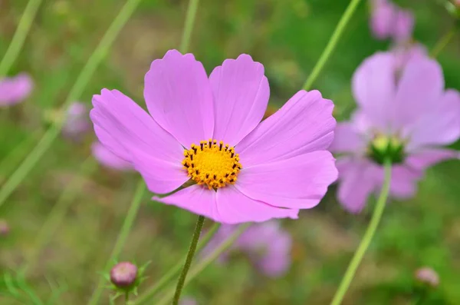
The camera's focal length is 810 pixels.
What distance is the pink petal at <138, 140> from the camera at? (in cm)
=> about 22.2 cm
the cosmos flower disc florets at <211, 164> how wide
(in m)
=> about 0.016 m
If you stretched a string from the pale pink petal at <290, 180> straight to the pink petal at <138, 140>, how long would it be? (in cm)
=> about 4.3 cm
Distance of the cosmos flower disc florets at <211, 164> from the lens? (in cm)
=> about 23.2 cm
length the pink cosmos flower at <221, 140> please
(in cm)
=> about 7.2 cm
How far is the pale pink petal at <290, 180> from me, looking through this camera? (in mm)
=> about 220 mm
